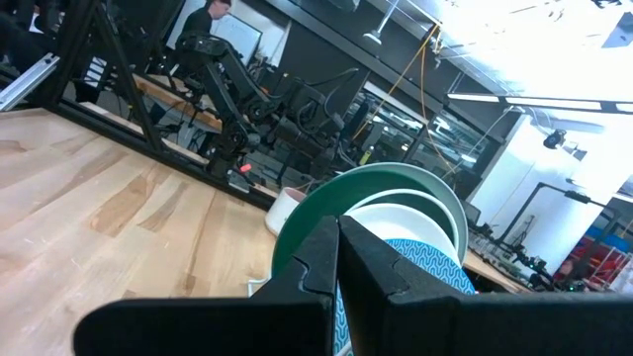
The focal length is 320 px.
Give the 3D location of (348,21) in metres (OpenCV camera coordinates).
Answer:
(0.460, -2.094, 4.345)

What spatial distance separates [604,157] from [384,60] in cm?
295.4

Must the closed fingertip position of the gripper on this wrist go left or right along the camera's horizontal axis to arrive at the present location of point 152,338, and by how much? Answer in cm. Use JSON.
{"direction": "left", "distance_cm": 2.8}

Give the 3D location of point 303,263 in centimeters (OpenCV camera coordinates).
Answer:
(-0.3, 1.9, 7.2)

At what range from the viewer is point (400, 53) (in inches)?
177.79

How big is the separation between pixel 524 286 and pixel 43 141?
3.569m

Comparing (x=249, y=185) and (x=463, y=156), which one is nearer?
(x=249, y=185)

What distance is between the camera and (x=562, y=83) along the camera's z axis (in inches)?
133.28

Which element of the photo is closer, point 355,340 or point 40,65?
point 355,340

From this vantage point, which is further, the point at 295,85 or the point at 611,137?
the point at 611,137

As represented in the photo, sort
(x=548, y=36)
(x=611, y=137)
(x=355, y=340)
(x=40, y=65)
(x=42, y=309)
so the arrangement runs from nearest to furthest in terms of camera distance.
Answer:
(x=355, y=340)
(x=42, y=309)
(x=40, y=65)
(x=548, y=36)
(x=611, y=137)

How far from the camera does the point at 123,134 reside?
0.692m

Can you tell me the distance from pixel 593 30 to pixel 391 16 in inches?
93.37

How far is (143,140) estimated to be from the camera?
71.7 centimetres

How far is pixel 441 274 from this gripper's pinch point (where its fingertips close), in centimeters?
24.5

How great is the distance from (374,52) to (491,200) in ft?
8.383

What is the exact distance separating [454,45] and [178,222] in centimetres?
475.4

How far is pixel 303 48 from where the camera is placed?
436.5 centimetres

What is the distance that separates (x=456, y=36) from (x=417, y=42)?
53.2 cm

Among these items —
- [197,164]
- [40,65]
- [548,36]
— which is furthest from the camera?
[548,36]

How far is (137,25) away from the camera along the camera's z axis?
2426mm

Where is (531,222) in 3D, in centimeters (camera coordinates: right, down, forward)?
(255.8, 53.8, 377.4)

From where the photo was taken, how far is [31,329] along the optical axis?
0.253 meters

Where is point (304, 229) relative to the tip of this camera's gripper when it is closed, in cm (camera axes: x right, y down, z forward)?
(-2.3, 4.4, 27.1)

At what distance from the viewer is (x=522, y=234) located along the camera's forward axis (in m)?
3.777

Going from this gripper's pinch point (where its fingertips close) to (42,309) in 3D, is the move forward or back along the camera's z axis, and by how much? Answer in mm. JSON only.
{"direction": "forward", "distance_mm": 162}

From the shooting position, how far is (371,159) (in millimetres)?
4624
